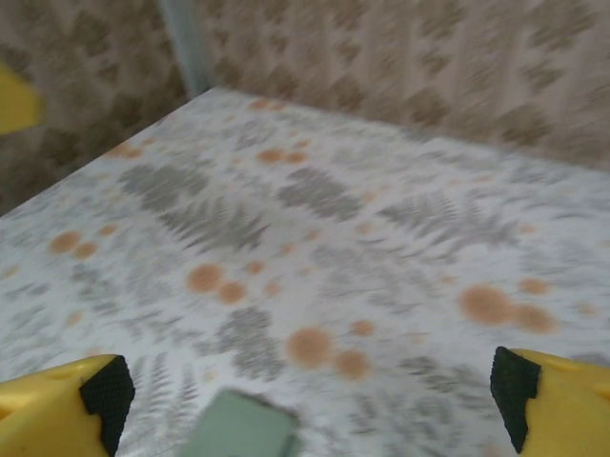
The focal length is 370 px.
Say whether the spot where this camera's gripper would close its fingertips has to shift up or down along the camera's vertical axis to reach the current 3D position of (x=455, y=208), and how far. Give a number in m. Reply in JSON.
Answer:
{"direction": "up", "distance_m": 0.059}

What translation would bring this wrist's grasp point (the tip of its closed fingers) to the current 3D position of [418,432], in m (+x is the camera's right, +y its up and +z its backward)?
(0.084, -0.122, -0.190)

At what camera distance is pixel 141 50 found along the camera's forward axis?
70.1cm

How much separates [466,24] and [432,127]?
0.156 m

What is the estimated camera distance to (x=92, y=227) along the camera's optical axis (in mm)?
499

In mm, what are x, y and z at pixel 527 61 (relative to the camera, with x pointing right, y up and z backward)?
(283, 215, -473)

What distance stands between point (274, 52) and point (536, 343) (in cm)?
61.8

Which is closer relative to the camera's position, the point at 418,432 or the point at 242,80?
the point at 418,432

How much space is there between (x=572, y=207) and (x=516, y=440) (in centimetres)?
44.3

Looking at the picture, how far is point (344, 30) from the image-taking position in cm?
58.5

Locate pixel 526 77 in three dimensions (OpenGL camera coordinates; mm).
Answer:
(288, 198, -484)

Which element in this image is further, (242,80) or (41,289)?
(242,80)

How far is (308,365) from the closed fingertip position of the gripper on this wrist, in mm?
253

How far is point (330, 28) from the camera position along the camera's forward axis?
23.40 inches

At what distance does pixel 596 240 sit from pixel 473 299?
163 mm

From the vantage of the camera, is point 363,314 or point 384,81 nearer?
point 363,314

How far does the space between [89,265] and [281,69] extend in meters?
0.479

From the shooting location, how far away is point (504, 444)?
0.891 ft

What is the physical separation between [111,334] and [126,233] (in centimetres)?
15.1

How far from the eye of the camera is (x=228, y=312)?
0.379 metres

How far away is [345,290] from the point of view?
1.257ft

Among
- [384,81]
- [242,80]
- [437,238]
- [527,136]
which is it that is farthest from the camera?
[242,80]

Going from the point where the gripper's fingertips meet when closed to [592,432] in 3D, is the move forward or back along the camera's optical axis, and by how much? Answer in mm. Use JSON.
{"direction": "back", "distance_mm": 30}

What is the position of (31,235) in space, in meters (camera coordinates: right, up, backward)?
(-0.375, -0.010, -0.500)

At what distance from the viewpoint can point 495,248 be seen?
40.2 cm

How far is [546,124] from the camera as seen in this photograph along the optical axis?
1.656ft

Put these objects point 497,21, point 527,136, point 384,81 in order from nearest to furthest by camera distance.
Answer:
1. point 497,21
2. point 527,136
3. point 384,81
